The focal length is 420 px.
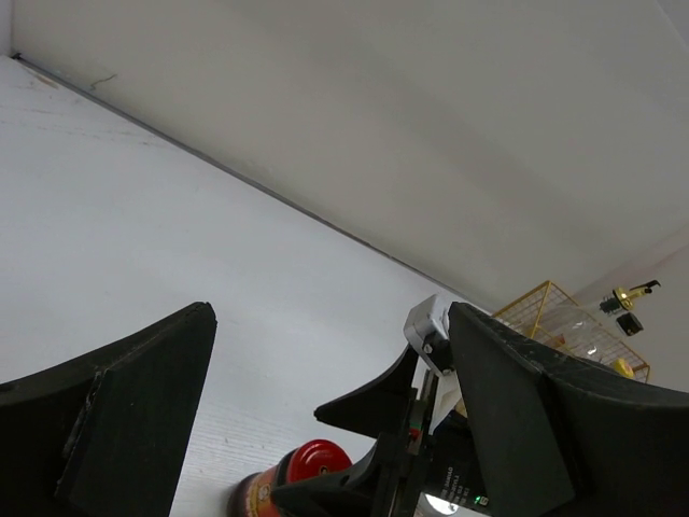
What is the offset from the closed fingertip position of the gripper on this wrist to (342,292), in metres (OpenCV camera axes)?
(-0.002, 0.030, 0.550)

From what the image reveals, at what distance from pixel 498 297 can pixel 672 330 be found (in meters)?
0.340

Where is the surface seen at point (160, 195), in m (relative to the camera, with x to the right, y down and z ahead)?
(-0.258, -0.096, 0.581)

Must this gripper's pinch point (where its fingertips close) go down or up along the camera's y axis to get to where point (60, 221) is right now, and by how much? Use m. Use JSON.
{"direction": "up", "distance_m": 0.065}

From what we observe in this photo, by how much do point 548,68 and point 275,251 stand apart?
0.487 meters

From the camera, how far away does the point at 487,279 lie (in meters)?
0.949

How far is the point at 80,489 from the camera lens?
0.073 m

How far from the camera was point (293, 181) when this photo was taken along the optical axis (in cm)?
73.7

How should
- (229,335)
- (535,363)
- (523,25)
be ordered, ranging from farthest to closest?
(523,25)
(229,335)
(535,363)

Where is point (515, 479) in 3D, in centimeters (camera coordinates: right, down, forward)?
(3.7, 4.8, 9.3)

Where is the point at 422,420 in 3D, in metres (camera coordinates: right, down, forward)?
(0.048, 0.100, 0.268)

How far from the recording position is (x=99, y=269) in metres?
0.468

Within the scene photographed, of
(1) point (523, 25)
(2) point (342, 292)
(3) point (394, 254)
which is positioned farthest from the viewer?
(3) point (394, 254)

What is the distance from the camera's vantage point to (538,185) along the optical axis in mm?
763

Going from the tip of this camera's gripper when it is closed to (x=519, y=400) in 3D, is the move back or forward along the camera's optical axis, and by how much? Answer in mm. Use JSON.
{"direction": "back", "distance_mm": 59}

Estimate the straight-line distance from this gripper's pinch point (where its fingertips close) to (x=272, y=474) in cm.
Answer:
27.0

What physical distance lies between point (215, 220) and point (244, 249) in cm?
6.0

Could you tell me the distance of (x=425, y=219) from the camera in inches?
31.97

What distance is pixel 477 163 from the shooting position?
72.3 cm

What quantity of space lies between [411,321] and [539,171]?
58.8 centimetres

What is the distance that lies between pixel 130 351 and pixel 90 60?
0.648 metres

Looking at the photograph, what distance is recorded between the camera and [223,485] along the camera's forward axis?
42.2 centimetres

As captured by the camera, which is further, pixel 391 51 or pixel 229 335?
pixel 391 51

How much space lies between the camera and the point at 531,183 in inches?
29.93

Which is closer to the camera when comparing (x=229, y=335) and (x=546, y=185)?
(x=229, y=335)

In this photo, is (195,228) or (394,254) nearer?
(195,228)

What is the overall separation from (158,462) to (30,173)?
1.710 ft
